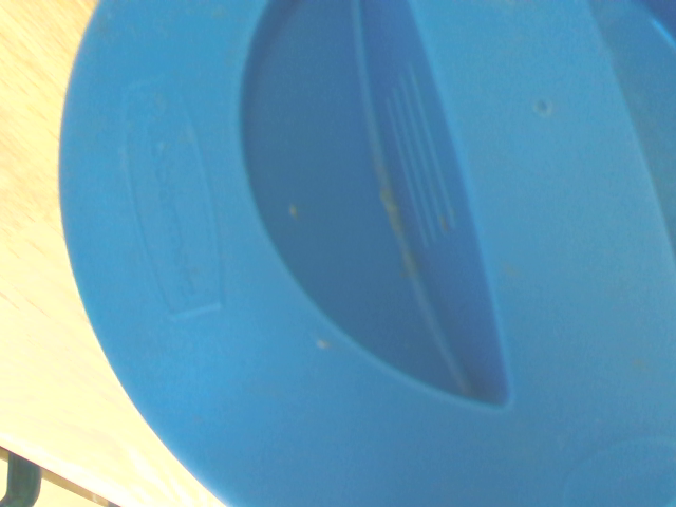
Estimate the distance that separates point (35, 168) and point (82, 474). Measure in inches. 9.4
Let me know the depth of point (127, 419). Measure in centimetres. 41.8
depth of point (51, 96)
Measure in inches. 10.9
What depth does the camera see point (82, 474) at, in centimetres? 43.6
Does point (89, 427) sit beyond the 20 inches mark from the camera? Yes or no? no
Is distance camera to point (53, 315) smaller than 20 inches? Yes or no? yes
